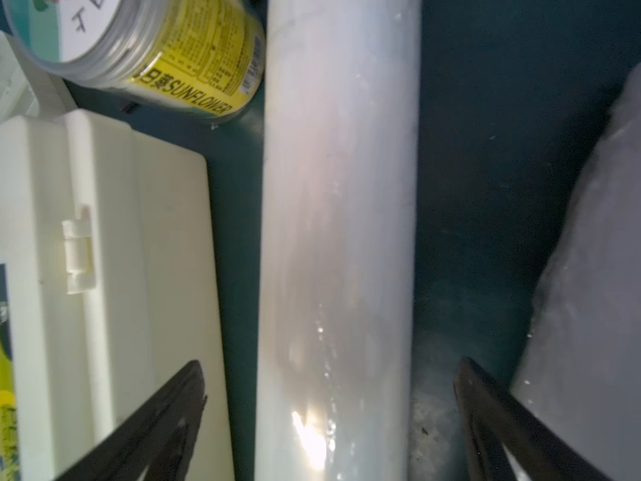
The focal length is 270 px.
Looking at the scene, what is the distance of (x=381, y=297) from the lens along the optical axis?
0.331 ft

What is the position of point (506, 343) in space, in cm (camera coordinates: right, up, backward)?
(9.0, -4.6, -13.1)

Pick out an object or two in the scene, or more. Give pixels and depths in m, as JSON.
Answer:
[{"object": "can", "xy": [171, 62], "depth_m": 0.123}, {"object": "inner roll", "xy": [337, 207], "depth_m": 0.098}]

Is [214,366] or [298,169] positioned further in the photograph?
[214,366]

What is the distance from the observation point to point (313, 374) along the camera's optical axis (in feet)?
0.336

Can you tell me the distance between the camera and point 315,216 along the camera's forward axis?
0.100 m

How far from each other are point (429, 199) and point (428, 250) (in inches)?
0.99

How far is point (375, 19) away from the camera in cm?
9.5

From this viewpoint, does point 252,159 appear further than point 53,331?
Yes

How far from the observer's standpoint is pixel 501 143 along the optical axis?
0.128 metres

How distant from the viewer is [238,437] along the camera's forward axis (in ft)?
0.613

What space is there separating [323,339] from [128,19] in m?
0.136

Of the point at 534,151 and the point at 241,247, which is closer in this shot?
the point at 534,151

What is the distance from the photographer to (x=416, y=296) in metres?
0.144

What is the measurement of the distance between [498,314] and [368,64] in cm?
12.1

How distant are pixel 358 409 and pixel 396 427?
0.020 meters

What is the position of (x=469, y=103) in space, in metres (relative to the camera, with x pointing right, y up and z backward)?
(0.075, 0.064, -0.132)

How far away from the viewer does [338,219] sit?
0.098 m
